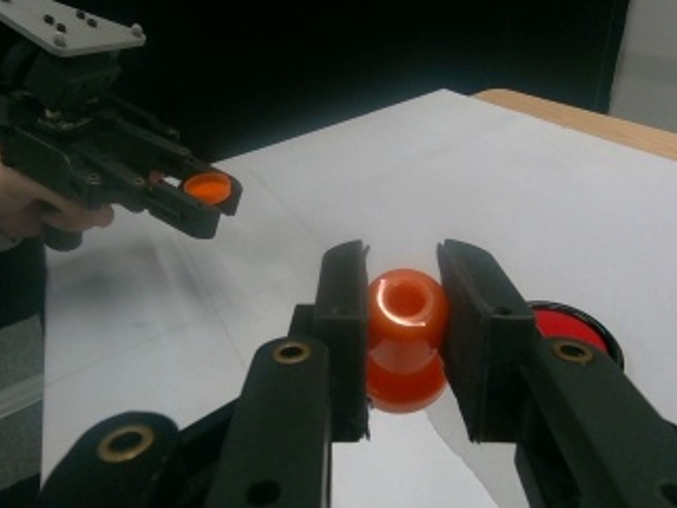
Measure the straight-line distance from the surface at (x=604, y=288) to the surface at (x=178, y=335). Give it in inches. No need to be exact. 11
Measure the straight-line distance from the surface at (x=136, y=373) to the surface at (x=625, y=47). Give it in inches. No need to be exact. 69
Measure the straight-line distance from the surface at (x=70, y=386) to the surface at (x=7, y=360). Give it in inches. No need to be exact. 51
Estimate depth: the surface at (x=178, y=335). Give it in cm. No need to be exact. 30
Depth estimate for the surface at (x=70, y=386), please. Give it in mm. 279
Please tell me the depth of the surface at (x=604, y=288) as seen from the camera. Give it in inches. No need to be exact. 11
